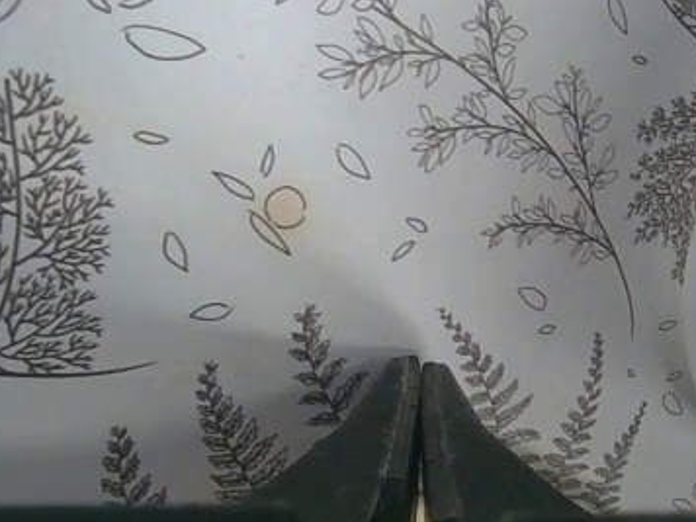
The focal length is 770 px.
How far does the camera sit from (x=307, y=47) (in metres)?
0.125

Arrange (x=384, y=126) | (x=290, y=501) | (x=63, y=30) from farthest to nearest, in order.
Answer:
(x=384, y=126) > (x=63, y=30) > (x=290, y=501)

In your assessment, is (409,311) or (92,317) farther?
(409,311)

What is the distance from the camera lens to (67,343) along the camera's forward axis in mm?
123

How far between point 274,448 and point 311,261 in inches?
1.43

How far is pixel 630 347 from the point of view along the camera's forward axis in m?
0.175

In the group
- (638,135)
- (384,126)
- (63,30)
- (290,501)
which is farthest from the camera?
(638,135)

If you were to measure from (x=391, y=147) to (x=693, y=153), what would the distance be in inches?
3.00

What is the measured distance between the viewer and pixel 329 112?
12.9cm

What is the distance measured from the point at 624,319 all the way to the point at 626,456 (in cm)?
3.9

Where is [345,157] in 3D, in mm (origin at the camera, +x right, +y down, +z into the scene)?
(0, -18, 133)

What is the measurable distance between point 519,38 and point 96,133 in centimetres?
7.5

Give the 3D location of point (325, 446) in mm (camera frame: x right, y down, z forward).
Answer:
(-3, 24, 98)

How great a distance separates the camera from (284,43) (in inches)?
4.86

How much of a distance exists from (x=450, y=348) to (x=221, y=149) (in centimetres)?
6.1

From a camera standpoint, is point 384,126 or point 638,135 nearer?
point 384,126

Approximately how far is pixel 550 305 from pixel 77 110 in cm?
9.9

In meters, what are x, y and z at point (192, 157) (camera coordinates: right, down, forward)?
(-0.024, -0.016, 0.123)

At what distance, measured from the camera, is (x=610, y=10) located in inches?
5.76

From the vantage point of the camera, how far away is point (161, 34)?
11.6 centimetres

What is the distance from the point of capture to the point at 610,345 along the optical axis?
172mm

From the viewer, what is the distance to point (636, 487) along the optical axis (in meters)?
0.190
